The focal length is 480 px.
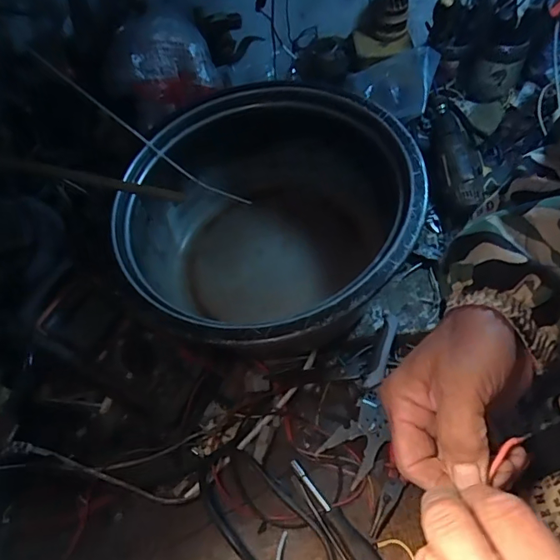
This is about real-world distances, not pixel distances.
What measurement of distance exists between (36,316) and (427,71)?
0.618m

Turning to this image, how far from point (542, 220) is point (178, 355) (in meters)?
0.415

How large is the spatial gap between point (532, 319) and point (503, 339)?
0.029 metres

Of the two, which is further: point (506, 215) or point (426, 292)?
point (426, 292)

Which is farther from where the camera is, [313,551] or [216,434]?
[216,434]

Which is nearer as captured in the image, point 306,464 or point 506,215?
point 506,215

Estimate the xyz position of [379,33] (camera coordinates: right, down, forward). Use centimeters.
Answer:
(17.1, -42.4, 83.3)

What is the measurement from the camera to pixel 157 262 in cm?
62.9

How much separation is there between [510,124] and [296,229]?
16.36 inches

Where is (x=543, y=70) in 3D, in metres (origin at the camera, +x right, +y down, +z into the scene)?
(0.453, -0.360, 0.832)

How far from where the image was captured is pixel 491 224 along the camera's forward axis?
0.314m

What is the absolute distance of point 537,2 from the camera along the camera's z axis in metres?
0.789

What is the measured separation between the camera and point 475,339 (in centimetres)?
27.8

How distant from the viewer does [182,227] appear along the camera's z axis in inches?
26.27

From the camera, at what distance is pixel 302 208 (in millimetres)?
689

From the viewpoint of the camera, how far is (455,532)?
20.0 cm

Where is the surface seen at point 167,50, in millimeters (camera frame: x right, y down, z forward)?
(-147, -298, 629)

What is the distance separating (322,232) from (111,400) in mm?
346

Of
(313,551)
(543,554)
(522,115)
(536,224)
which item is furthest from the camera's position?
(522,115)

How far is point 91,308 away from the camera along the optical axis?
0.556 metres

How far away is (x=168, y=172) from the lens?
0.638 m

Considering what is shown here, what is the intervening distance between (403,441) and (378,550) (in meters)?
0.280

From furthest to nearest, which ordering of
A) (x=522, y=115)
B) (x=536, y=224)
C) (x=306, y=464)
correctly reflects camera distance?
(x=522, y=115) > (x=306, y=464) > (x=536, y=224)
